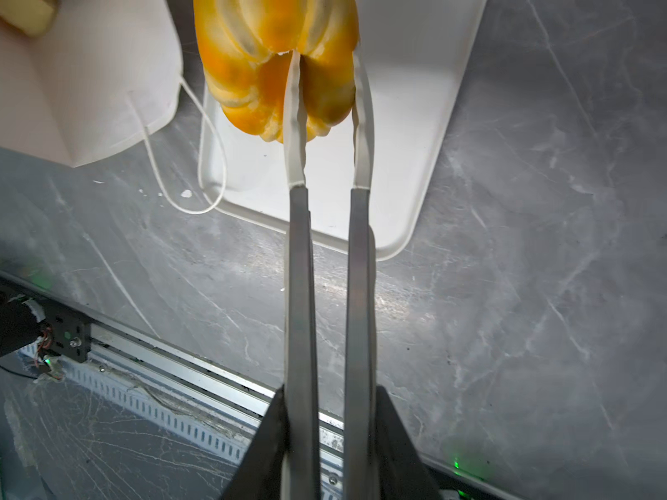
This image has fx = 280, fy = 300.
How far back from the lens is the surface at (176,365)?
Looks like 37.3 centimeters.

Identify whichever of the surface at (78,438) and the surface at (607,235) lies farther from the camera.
The surface at (78,438), by depth.

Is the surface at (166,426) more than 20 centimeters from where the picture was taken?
Yes

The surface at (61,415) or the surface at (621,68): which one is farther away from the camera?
The surface at (61,415), by depth.

